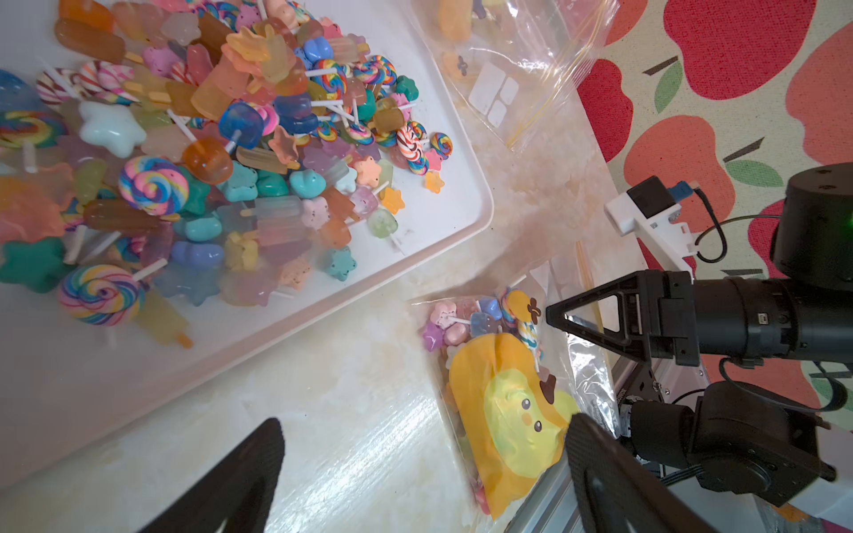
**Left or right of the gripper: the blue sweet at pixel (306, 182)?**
left

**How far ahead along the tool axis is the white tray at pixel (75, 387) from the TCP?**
about 4 centimetres

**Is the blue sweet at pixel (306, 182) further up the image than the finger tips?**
yes

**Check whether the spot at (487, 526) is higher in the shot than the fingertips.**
no

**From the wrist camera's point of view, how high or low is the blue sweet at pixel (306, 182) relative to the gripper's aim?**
up: 4 centimetres

